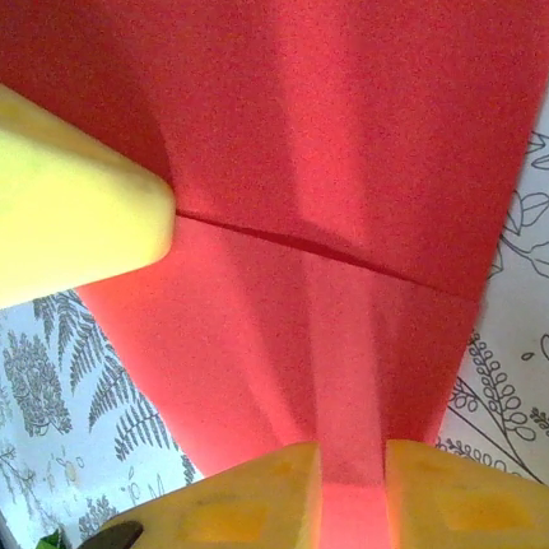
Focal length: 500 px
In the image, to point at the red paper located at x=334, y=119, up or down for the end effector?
up
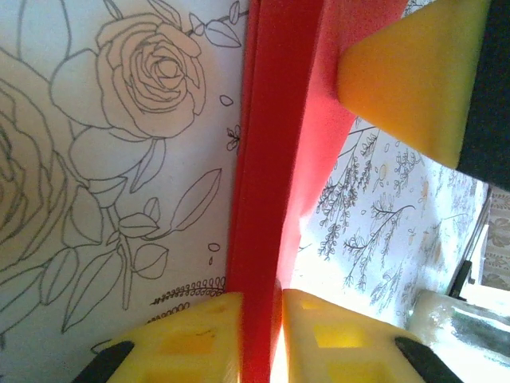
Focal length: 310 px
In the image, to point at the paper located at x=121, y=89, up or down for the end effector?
up
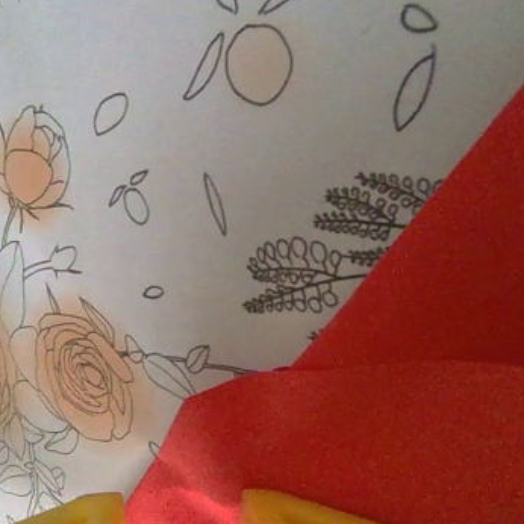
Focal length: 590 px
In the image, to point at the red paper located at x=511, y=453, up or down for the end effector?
up
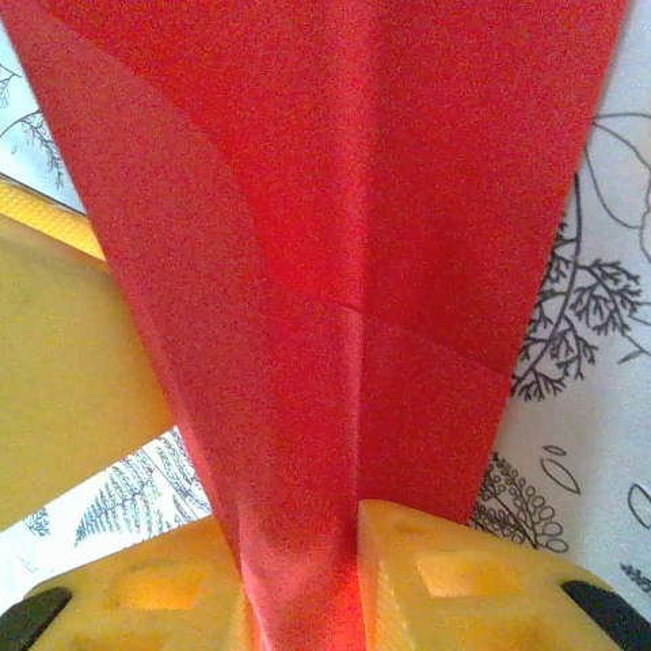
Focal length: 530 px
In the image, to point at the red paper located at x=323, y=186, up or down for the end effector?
up
